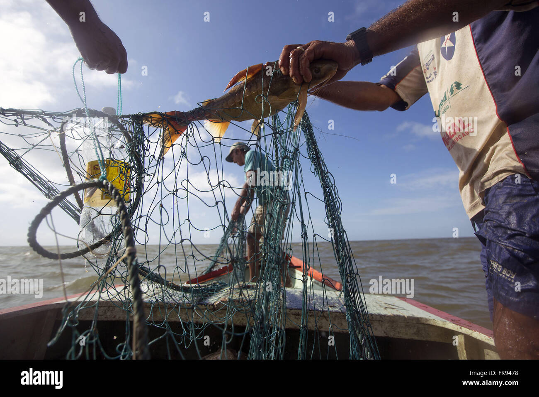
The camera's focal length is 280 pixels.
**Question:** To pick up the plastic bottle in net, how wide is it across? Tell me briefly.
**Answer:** About 8.5 cm, judging by the image.

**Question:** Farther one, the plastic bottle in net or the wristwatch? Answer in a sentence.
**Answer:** It would be the plastic bottle in net.

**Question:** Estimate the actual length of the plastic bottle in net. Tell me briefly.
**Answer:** Best guess, 31.7 cm.

